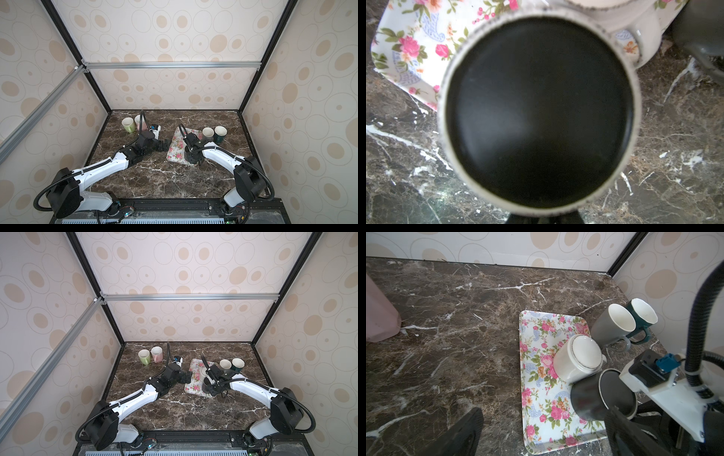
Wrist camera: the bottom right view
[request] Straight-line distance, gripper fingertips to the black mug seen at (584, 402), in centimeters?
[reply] The fingertips are 17.6 cm from the black mug seen at (584, 402).
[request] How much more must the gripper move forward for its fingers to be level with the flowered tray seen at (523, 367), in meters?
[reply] About 0.168 m, forward only.
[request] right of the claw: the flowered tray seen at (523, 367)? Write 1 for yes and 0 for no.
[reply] 0
